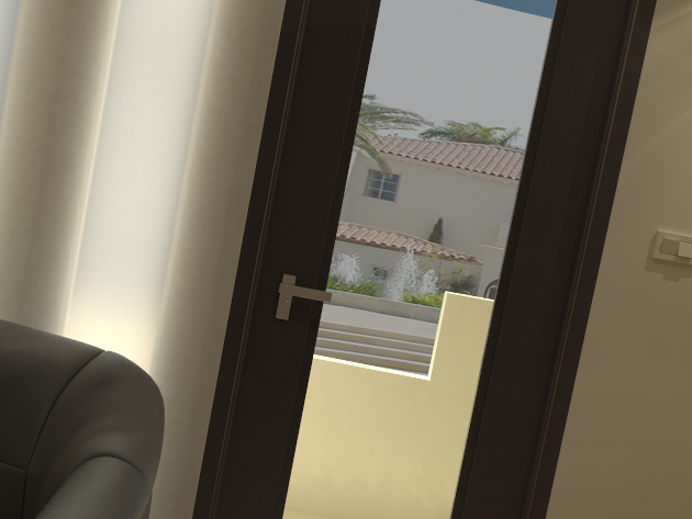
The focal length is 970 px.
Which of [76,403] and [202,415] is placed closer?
[76,403]

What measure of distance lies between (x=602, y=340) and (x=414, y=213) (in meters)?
0.65

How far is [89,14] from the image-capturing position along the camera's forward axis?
8.96 feet

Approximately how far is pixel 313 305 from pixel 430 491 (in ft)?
2.14

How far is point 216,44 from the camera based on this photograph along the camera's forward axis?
2737 mm

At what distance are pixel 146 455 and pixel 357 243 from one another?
2.91 feet

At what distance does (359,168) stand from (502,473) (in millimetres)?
981

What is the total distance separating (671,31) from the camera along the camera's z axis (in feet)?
9.08

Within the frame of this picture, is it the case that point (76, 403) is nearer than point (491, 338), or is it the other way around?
point (76, 403)

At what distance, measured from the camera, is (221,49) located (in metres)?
2.74

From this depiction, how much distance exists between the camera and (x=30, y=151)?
2746mm

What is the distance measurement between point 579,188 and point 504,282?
13.3 inches

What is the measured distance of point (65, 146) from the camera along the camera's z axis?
2.75 m

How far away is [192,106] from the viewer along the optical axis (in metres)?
2.75

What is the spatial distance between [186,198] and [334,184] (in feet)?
1.39

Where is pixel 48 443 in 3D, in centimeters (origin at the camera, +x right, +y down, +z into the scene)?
(-74, 46, 238)

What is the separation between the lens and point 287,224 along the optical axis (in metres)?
2.81

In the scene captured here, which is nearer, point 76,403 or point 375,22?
point 76,403

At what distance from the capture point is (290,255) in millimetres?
2809

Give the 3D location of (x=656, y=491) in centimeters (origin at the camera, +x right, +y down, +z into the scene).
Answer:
(89, 67, 283)

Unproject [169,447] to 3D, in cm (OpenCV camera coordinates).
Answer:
(-51, 55, 279)
